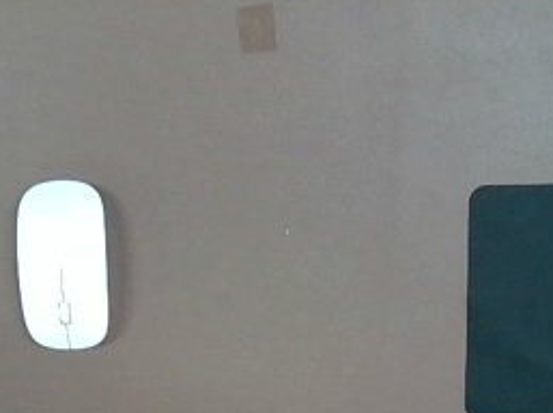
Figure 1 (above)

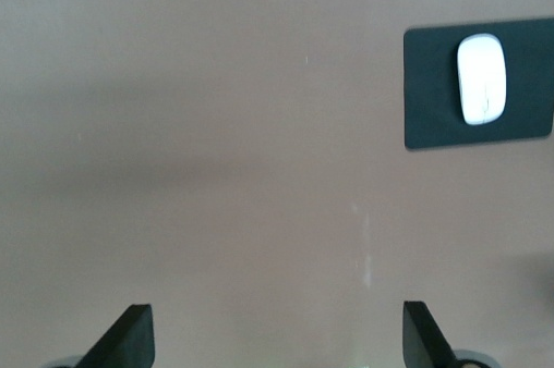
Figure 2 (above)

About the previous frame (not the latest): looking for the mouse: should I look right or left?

left

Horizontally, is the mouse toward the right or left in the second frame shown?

right

